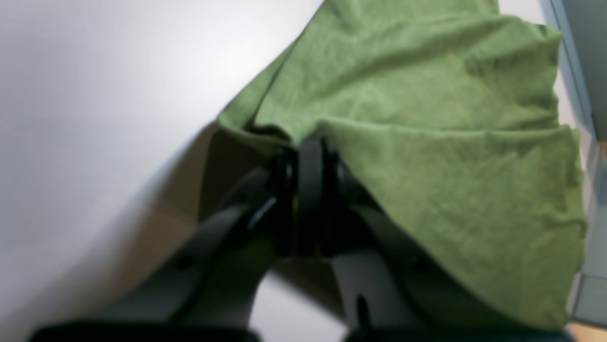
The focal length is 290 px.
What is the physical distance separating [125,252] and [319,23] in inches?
7.48

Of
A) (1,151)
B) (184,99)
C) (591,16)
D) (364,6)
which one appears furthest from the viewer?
(591,16)

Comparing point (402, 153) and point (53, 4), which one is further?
point (402, 153)

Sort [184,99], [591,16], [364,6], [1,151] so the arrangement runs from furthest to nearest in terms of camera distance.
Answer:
[591,16], [364,6], [184,99], [1,151]

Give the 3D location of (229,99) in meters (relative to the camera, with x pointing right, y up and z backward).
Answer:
(-0.046, 0.044, -0.180)

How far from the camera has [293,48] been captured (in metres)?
0.197

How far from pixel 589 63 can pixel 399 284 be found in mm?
800

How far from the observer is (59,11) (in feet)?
0.448

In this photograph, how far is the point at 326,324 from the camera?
0.691ft

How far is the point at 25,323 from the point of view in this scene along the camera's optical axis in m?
0.123

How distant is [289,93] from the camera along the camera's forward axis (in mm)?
188

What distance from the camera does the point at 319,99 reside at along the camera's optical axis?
19.9 centimetres

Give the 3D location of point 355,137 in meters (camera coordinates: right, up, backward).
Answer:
(0.037, 0.024, -0.206)

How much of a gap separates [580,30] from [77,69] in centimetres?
79.5

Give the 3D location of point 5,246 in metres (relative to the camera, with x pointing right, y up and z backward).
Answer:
(-0.128, -0.032, -0.121)

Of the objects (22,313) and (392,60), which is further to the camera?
(392,60)

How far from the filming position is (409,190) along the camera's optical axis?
0.236m

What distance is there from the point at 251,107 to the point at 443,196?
18.5 cm

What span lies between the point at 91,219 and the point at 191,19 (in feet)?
0.404

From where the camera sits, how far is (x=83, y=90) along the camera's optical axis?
0.140 meters

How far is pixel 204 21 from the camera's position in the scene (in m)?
0.175

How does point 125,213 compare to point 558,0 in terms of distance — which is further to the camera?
point 558,0

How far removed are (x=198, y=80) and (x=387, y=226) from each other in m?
0.144
